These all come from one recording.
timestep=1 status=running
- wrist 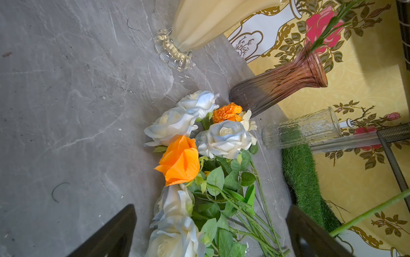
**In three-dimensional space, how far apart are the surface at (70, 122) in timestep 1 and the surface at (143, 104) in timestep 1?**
Around 10.2 cm, point to point.

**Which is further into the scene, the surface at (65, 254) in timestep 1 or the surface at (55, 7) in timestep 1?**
The surface at (55, 7) in timestep 1, I'd say.

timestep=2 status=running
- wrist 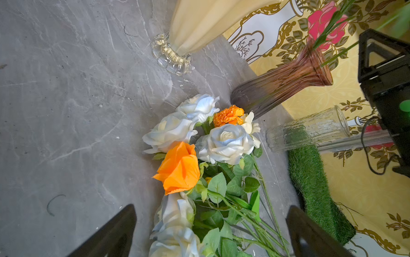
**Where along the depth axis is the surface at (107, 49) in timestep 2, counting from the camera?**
Looks like 26.2 cm.

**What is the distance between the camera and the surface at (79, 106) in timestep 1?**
I'd say 21.4 cm.

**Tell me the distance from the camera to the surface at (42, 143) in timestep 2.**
18.5 cm, roughly.

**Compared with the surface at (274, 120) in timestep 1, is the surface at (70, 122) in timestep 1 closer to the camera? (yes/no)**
Yes

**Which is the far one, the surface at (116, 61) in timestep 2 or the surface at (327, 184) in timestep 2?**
The surface at (327, 184) in timestep 2 sits farther back.

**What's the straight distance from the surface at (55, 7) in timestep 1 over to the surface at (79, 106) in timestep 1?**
Looks like 14.3 cm.

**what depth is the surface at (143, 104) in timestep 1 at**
Estimated at 27.4 cm.

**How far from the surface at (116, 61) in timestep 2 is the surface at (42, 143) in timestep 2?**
I get 15.2 cm.

